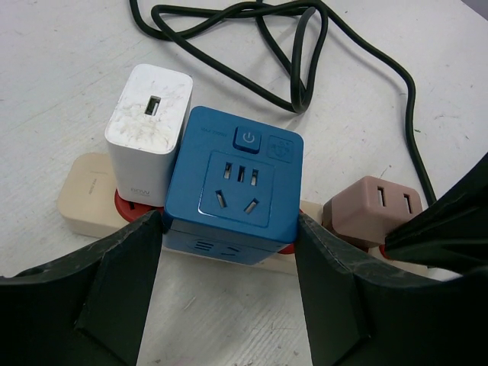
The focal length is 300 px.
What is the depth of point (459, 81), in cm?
35.5
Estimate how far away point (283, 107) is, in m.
0.26
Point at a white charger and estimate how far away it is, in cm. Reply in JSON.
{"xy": [145, 130], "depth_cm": 13.6}
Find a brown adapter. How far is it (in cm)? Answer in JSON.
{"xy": [370, 209], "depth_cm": 16.0}
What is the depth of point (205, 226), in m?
0.13
